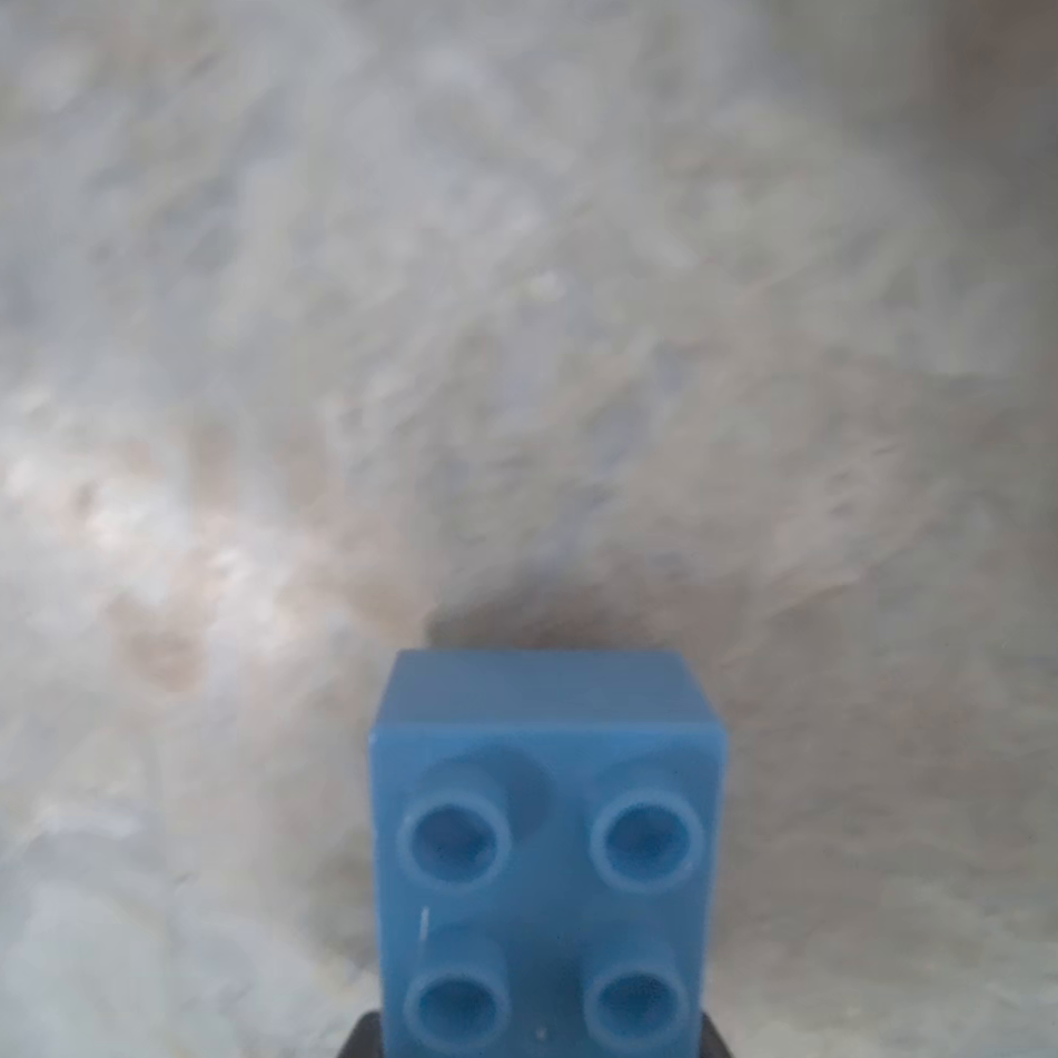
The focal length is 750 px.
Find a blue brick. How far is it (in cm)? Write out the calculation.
Position in the image: (546, 759)
Edge pixels: (381, 947), (704, 947)
Size in pixels = 704 - 381 = 323 px
Actual size: about 3.1 cm
Distance = focal length * actual size / size in pixels = 750 * 3.1 / 323 = 7.2 cm
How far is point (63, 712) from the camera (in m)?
0.092
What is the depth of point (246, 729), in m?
0.094
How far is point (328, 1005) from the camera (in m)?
0.109
